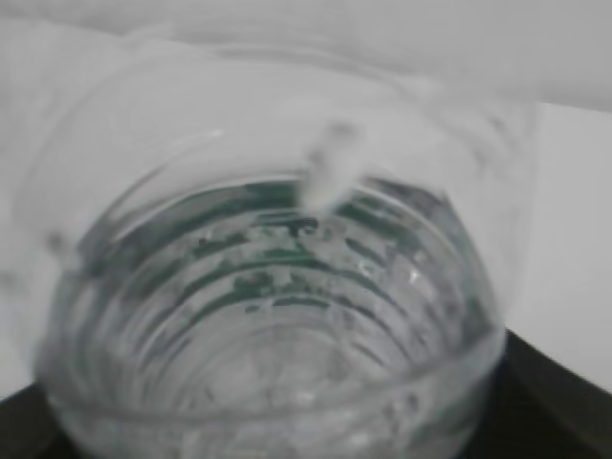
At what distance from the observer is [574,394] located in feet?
0.241

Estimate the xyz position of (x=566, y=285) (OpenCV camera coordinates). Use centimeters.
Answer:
(10.1, 2.9, 18.5)

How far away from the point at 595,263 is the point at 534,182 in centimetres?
6.2

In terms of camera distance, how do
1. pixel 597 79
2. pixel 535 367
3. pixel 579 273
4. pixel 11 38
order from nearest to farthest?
pixel 535 367
pixel 579 273
pixel 597 79
pixel 11 38

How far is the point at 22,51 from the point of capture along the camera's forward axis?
445 mm

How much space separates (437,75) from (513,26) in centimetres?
6.1

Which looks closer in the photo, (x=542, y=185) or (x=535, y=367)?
(x=535, y=367)

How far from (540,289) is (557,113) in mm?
170

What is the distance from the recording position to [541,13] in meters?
0.313

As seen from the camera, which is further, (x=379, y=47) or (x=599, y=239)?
(x=379, y=47)

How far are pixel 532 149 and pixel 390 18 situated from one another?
0.161 m

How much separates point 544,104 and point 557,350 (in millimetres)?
211

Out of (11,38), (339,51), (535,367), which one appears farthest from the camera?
(11,38)

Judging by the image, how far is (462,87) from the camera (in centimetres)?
35.0

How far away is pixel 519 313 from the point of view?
17.5cm

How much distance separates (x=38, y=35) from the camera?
1.559 ft

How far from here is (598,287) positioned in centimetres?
18.3

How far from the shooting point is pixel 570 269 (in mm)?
192

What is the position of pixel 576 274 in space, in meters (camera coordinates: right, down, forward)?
(0.107, 0.025, 0.190)

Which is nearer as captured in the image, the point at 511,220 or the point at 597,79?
the point at 511,220

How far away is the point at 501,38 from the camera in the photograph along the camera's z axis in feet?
1.092

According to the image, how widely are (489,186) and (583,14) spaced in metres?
0.150

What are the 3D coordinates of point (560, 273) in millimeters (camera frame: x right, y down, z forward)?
(102, 25, 190)
